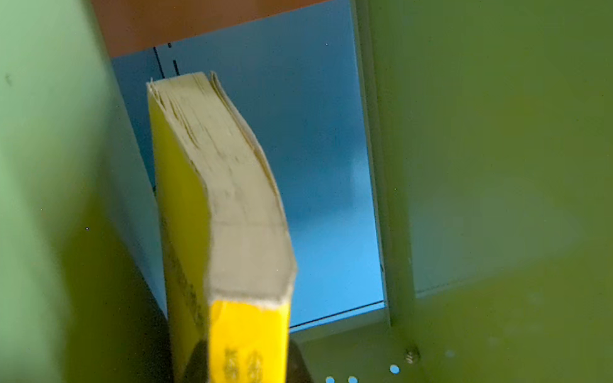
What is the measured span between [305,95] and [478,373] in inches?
8.21

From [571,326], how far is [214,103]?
124 millimetres

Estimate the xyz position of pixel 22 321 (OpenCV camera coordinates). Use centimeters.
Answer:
(-7.0, 3.0, 10.1)

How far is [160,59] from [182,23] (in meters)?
0.031

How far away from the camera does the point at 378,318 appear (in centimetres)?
35.3

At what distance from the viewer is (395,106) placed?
0.774 feet

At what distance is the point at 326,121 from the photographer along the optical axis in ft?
1.195

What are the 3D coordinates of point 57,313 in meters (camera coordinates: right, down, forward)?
(-0.072, 0.032, 0.118)

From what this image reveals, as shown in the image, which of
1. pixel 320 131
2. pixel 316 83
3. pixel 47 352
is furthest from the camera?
pixel 320 131

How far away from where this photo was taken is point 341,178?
400 millimetres

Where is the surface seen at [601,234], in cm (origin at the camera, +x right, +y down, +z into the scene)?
(7.4, 0.9, 12.2)

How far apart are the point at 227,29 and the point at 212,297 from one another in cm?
26.8

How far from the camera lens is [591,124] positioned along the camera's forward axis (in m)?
0.112

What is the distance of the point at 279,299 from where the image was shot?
71 millimetres

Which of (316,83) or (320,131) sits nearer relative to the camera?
(316,83)

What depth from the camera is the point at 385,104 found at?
0.822ft

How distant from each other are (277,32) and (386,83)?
0.114 meters

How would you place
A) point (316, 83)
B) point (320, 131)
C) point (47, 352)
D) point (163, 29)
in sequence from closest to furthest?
point (47, 352)
point (163, 29)
point (316, 83)
point (320, 131)

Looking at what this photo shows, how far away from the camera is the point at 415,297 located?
30.2 centimetres

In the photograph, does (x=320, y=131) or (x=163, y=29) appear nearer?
(x=163, y=29)

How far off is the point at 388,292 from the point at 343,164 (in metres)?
0.111

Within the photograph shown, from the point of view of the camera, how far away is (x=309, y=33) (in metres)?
0.317
